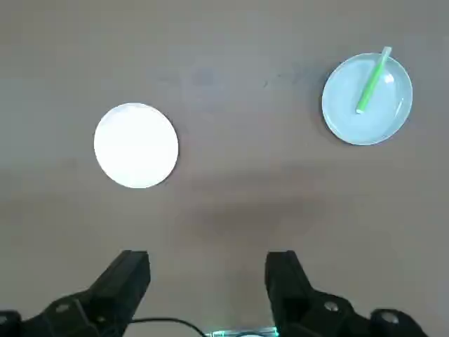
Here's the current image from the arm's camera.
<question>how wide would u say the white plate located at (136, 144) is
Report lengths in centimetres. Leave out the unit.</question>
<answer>18.7</answer>
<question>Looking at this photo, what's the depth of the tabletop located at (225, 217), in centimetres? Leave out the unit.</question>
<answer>62.6</answer>
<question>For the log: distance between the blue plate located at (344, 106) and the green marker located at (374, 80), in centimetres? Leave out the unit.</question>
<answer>7.4</answer>
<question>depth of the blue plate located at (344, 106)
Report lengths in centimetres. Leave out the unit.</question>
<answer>57.0</answer>
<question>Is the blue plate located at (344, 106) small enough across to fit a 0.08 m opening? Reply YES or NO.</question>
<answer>NO</answer>
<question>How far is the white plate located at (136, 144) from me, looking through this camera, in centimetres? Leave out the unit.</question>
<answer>59.9</answer>
